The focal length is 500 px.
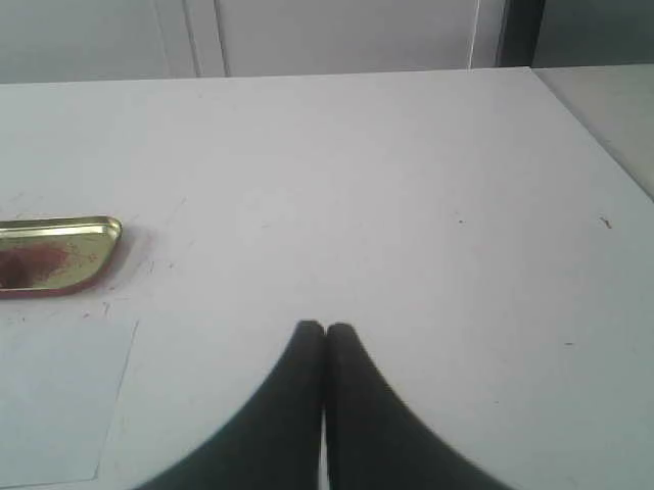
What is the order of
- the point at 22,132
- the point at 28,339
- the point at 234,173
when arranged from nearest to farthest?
the point at 28,339 < the point at 234,173 < the point at 22,132

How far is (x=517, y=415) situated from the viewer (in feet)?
0.888

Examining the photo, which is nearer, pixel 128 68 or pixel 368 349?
pixel 368 349

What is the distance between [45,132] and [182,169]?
8.53 inches

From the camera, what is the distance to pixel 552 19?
2.413 ft

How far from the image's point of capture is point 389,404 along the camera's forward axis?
0.249ft

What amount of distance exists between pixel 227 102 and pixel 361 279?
1.223ft

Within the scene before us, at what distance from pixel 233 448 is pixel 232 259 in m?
0.333

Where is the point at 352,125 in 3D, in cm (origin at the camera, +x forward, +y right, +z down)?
(56.9, 2.9, -11.0)

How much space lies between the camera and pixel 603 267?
0.358 metres

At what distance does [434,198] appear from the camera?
17.38 inches

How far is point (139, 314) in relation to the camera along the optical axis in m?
0.351

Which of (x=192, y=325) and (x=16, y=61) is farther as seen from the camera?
(x=16, y=61)

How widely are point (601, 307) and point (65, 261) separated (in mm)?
389

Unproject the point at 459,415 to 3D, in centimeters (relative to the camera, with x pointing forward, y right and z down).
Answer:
(27.3, 7.1, 10.5)

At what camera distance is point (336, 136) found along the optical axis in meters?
0.548

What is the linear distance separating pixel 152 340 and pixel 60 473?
90 mm

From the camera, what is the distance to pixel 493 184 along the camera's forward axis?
0.453 meters

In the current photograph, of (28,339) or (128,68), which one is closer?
(28,339)

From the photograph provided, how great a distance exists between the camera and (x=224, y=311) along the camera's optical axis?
347mm

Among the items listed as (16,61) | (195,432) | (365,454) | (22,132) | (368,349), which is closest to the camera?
(365,454)

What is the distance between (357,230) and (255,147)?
7.31 inches

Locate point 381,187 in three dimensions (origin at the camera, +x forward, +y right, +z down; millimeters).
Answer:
(460, 50, -32)
